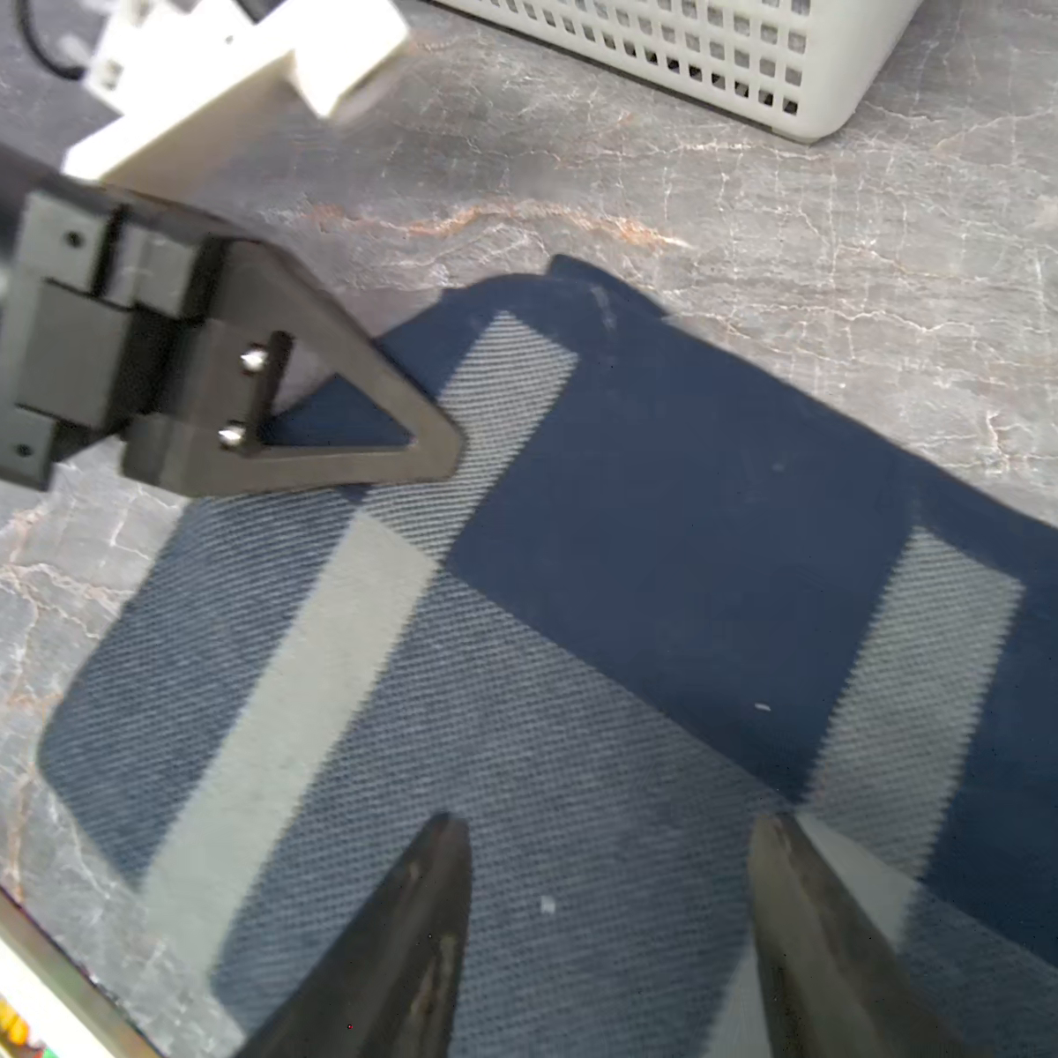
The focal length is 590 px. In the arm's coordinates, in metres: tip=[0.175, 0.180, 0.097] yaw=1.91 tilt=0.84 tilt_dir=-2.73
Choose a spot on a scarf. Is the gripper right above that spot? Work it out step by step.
Scarf: at (668, 549)
Where the gripper would land: (624, 820)
Error right in the image: about 0.015 m
Error up in the image: about 0.076 m
Image right, in the arm's axes = (cos(yaw), sin(yaw)) = (cos(1.91), sin(1.91)) = (-0.333, 0.943)
Image up, in the arm's axes = (-sin(yaw), cos(yaw)) = (-0.943, -0.333)
Move = error right * image right + error up * image up = 0.015 * (-0.333, 0.943) + 0.076 * (-0.943, -0.333) = (-0.077, -0.011) m
Target = tip + move = (0.175, 0.180) + (-0.077, -0.011) = (0.098, 0.169) m
Length of the move = sqrt((-0.077)^2 + (-0.011)^2) = 0.078 m
Lined up (within 0.02 m)? 0.078 >= 0.02, so no
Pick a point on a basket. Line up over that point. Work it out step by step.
Basket: at (715, 55)
Where the gripper would land: (624, 820)
Error right in the image: about 0.040 m
Error up in the image: about 0.265 m
Image right, in the arm's axes = (cos(yaw), sin(yaw)) = (cos(1.91), sin(1.91)) = (-0.333, 0.943)
Image up, in the arm's axes = (-sin(yaw), cos(yaw)) = (-0.943, -0.333)
Move = error right * image right + error up * image up = 0.040 * (-0.333, 0.943) + 0.265 * (-0.943, -0.333) = (-0.263, -0.051) m
Target = tip + move = (0.175, 0.180) + (-0.263, -0.051) = (-0.088, 0.129) m
Length of the move = sqrt((-0.263)^2 + (-0.051)^2) = 0.268 m
Lined up to begin with (within 0.02 m)? 0.268 >= 0.02, so no
